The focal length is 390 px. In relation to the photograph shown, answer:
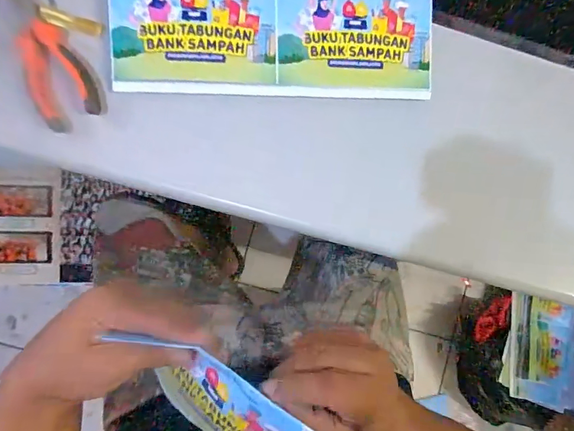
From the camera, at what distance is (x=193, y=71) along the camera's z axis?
1.329ft

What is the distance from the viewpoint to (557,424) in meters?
0.82

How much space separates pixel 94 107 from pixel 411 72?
0.31 metres

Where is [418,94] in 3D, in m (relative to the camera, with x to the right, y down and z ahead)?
(0.138, -0.120, 0.398)

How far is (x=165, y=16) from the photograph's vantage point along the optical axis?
41.2 centimetres

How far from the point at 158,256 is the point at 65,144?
0.18m

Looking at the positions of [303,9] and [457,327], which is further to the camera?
[457,327]

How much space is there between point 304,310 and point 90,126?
299 mm

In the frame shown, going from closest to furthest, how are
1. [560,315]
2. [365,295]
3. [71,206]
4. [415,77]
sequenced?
1. [415,77]
2. [365,295]
3. [560,315]
4. [71,206]

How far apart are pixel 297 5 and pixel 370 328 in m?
0.35

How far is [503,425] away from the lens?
3.006 feet

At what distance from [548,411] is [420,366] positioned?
330 mm

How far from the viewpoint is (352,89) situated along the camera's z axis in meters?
0.40

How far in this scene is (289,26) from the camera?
0.41 m

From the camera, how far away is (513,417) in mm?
873

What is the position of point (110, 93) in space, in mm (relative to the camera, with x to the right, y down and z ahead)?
(-168, -115, 425)

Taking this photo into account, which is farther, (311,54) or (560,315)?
(560,315)

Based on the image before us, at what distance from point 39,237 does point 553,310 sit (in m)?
1.33

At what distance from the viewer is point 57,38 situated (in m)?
0.42

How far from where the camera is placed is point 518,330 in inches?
34.69

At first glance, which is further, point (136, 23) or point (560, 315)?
point (560, 315)

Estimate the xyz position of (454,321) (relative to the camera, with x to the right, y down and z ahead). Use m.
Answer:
(0.458, 0.289, 0.970)

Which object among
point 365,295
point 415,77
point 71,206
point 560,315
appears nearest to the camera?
point 415,77
